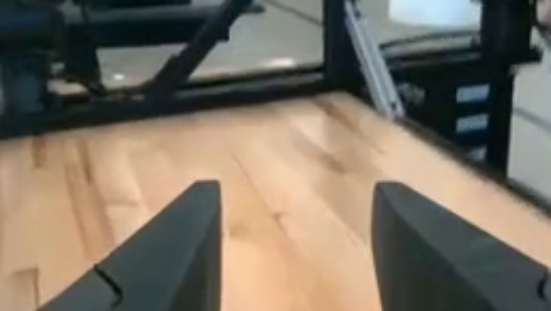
From where the camera stands, is the spot at <88, 202> or the spot at <211, 206> closer?
The spot at <211, 206> sits closer.
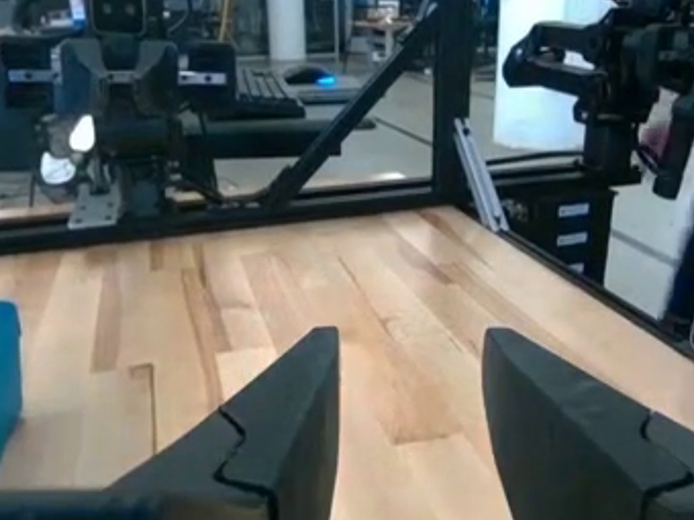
From where the camera stands, is the spot at <331, 33> or the spot at <386, 455> closer?
The spot at <386, 455> sits closer.
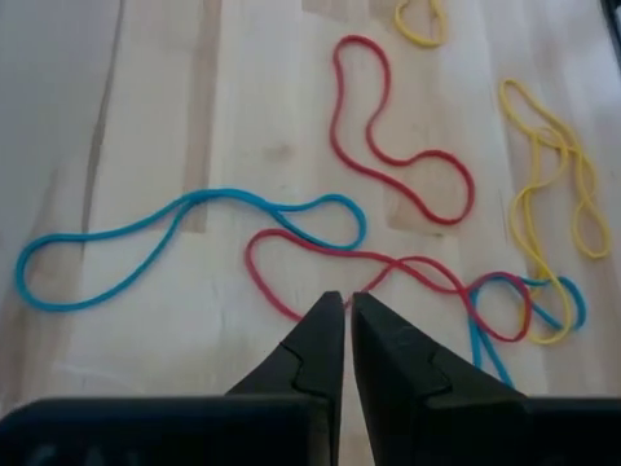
From where the camera stands, is the spot at <8, 40> or the spot at <338, 376> closer?
The spot at <338, 376> sits closer.
